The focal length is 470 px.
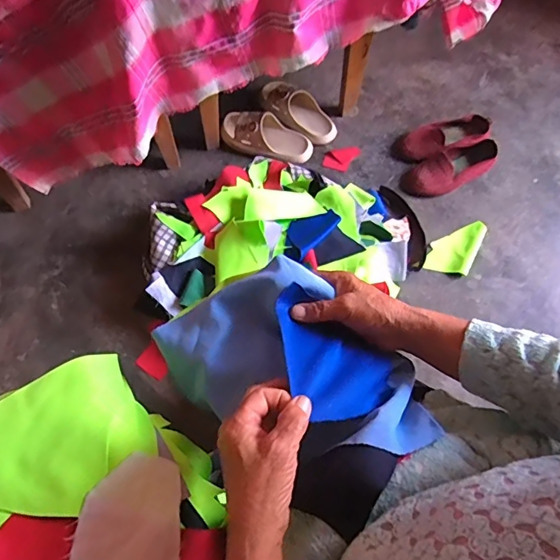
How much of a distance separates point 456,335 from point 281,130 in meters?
0.800

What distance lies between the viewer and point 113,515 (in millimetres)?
399

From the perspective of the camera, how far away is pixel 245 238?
89.1cm

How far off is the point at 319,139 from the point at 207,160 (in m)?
0.271

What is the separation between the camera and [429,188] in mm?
1067

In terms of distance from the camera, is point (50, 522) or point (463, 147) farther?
point (463, 147)

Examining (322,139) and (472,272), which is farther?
(322,139)

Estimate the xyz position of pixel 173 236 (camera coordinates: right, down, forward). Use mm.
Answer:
(-208, -85, 920)

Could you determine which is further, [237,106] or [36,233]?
[237,106]

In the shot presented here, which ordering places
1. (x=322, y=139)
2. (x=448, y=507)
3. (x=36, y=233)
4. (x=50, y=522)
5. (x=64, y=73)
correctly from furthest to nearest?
1. (x=322, y=139)
2. (x=36, y=233)
3. (x=64, y=73)
4. (x=50, y=522)
5. (x=448, y=507)

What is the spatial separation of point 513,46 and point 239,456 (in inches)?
53.33

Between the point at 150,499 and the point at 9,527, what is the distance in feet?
0.397

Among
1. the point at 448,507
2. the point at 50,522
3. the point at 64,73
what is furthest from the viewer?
the point at 64,73

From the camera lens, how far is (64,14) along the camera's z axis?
0.686m

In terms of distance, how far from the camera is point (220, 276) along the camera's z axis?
89.1cm

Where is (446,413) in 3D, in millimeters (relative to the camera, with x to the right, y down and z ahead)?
(154, 124, 437)

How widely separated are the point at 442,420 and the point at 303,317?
160 mm

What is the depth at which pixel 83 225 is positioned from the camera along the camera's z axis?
1.006m

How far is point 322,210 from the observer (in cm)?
96.8

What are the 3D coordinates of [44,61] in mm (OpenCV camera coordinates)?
(-373, -346, 747)

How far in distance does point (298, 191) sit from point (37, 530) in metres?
0.749

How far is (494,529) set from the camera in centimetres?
24.2

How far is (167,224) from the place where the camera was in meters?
0.918
